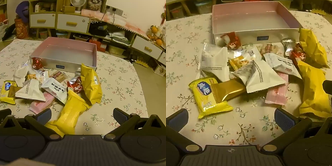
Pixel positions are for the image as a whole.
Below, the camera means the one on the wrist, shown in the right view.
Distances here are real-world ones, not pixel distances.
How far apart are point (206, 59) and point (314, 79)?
218 mm

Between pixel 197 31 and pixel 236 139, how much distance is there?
34.6 centimetres

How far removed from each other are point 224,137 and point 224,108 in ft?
0.169

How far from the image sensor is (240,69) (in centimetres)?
24.4

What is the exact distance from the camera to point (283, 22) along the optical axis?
42.0cm

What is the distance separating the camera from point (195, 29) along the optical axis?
392 mm

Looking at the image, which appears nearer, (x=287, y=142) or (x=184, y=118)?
(x=287, y=142)

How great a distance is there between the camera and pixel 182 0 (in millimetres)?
879

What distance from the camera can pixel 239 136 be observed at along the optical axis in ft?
0.713

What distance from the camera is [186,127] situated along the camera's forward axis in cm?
21.9

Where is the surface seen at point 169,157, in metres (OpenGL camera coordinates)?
(-0.035, -0.036, -0.046)

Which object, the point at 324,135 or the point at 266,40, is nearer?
the point at 324,135

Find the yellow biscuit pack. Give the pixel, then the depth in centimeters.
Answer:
[210,99], 23.0 centimeters

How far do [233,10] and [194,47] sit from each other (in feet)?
0.697

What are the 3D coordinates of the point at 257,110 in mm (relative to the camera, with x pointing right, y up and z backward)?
(17, -51, -246)

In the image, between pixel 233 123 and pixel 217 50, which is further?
pixel 217 50

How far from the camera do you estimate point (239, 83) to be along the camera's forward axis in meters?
0.258

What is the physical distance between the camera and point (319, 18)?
0.480 m
